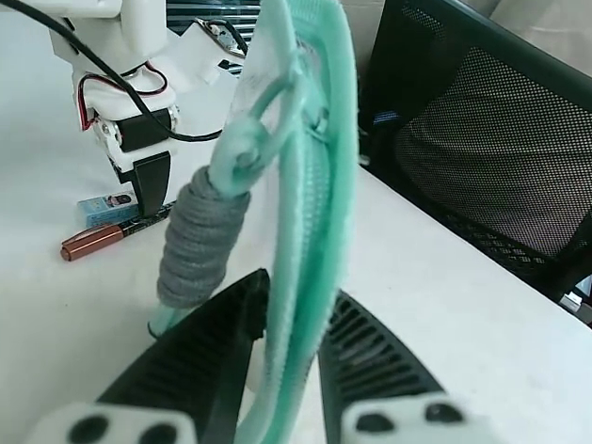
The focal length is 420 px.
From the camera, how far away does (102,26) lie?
201mm

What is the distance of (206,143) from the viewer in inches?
14.04

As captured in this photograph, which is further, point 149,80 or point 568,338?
point 568,338

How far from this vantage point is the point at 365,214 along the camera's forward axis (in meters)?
0.364

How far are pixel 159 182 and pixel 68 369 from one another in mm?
114

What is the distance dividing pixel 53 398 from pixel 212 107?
26.8 centimetres

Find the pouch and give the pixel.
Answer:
(315, 184)

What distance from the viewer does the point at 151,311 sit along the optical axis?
24.9 cm

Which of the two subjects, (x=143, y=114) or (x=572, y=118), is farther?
(x=572, y=118)

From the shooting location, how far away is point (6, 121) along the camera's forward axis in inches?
11.99

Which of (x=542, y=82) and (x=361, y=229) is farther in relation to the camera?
(x=542, y=82)

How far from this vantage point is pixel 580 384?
31.9cm

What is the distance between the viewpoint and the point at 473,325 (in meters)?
0.322

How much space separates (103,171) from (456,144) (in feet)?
1.760

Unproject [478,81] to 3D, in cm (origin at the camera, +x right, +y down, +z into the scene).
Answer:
(25.9, -19.9, 59.8)

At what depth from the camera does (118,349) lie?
22.9cm

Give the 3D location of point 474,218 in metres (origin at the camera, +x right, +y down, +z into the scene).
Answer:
(0.299, -0.006, 0.705)

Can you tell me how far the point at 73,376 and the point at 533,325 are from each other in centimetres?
33.0
